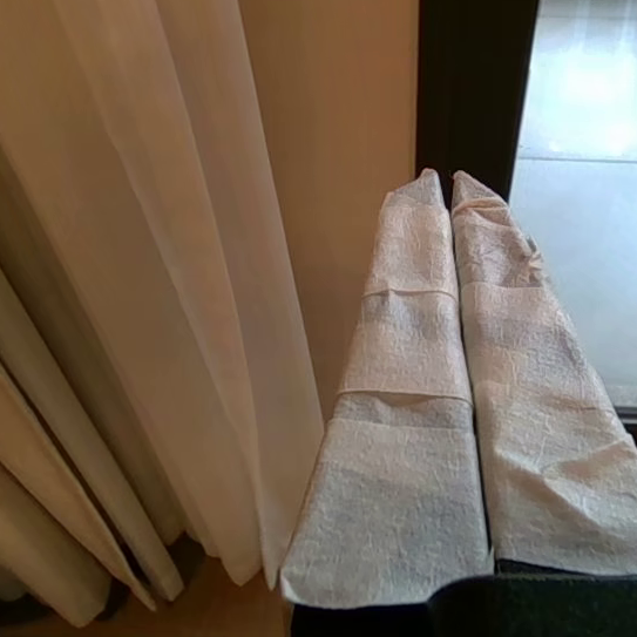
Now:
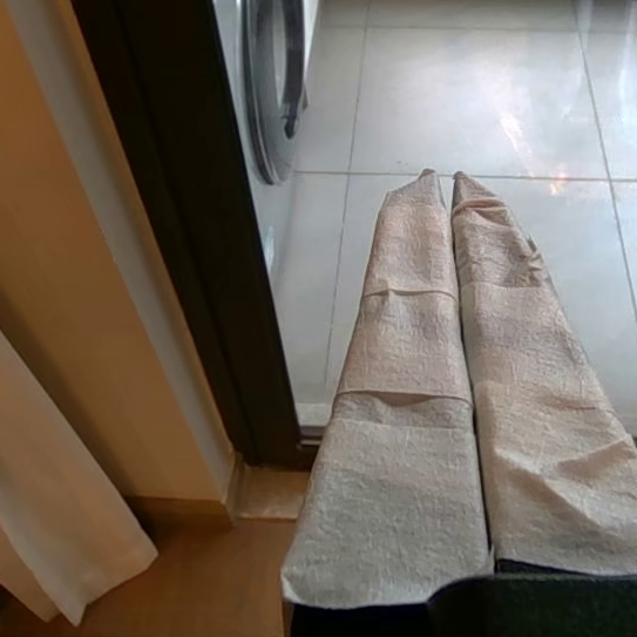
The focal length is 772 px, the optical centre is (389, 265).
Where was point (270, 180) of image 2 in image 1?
hidden
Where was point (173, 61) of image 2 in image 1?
[491, 26]
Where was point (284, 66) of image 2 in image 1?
hidden
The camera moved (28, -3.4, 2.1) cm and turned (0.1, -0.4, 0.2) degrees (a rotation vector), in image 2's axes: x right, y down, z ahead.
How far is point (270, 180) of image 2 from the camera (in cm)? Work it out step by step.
Same point in image 1: hidden, so can't triangulate
Depth by eye ≈ 124.5 cm
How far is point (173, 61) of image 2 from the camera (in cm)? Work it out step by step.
Same point in image 1: (491, 26)
Lens distortion: small
Without the rotation = (491, 26) rotated by (-0.1, 0.4, -0.2) degrees = (496, 27)
Shift in x = 496 − 173 = 323 px
Pixels from centre = 496 − 389 = 107 px
Depth = (focal length × move right − pixels from centre × move ahead) / shift = (772 × 28 − 107 × 2.1) / 323 = (21616 − 224.7) / 323 = 21391.3 / 323 = 66.2 cm
